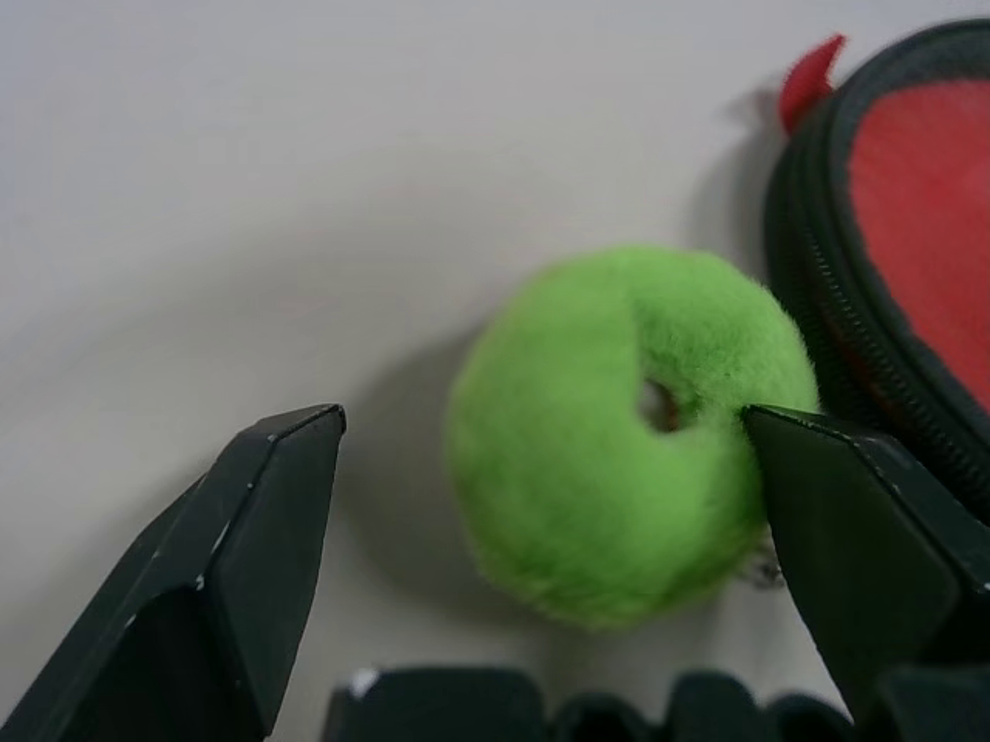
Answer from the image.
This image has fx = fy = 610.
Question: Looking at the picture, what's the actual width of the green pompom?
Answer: 49 millimeters.

